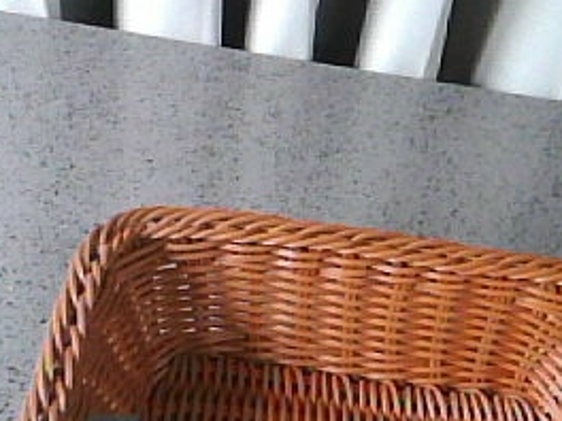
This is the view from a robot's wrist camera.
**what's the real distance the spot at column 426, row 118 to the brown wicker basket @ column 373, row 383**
21.7 centimeters.

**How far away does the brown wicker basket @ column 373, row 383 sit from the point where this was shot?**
46.1 centimeters.

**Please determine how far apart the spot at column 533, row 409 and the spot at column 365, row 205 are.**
15.6 centimeters.

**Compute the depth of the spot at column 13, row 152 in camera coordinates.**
56.0 centimeters.

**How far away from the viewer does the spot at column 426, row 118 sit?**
62.6 centimeters.

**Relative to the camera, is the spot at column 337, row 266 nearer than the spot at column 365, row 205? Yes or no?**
Yes.

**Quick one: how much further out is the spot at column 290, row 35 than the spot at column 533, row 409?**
18.7 centimeters.

